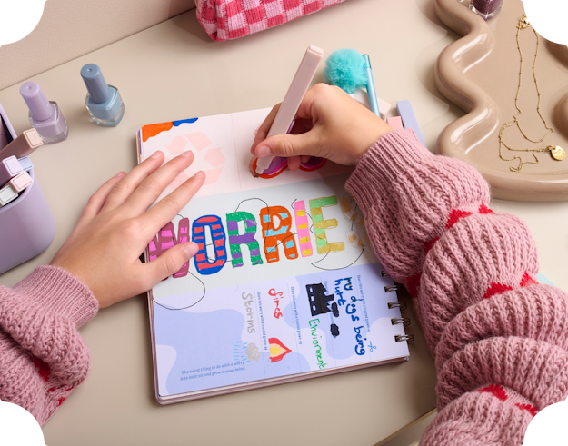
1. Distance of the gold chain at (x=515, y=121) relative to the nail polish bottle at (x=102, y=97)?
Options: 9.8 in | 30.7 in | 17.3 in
17.3 in
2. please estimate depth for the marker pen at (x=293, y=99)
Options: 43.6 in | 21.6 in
21.6 in
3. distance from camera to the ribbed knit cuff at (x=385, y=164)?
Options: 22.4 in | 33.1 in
22.4 in
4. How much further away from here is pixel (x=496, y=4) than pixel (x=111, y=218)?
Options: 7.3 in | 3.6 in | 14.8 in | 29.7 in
3.6 in
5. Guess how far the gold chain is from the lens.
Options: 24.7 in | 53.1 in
24.7 in
